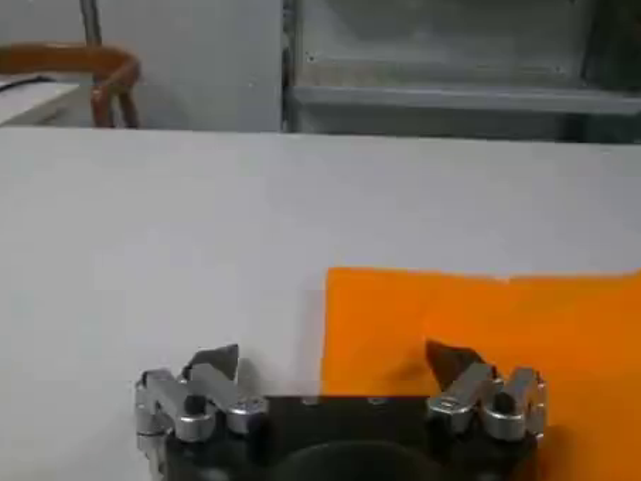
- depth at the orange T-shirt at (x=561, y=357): 24cm
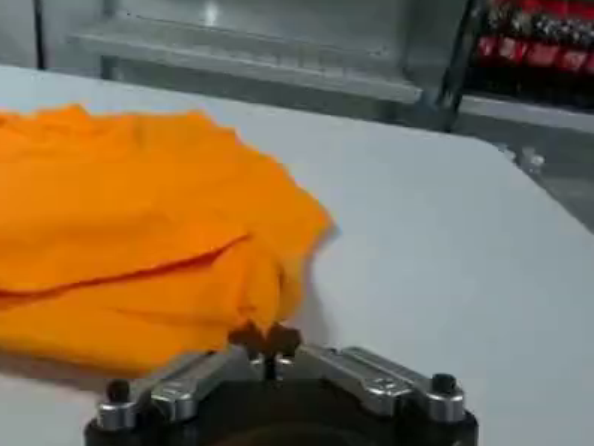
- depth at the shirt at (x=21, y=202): 34cm
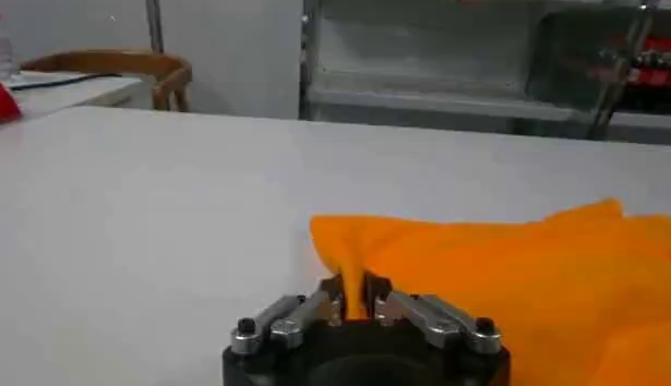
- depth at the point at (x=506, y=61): 152cm
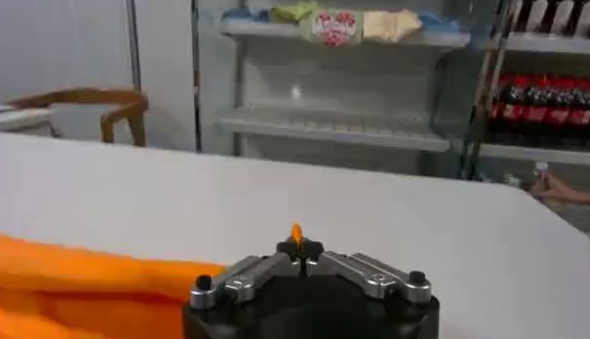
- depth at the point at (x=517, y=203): 53cm
